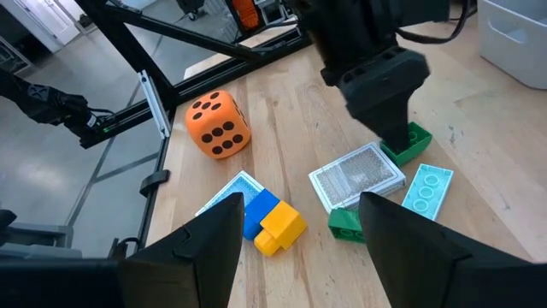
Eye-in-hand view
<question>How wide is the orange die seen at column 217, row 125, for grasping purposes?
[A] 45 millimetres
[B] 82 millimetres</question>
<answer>B</answer>
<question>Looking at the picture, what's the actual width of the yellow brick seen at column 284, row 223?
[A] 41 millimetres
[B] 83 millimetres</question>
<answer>A</answer>
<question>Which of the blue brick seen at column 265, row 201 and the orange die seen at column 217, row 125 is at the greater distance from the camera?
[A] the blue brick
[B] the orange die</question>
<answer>B</answer>
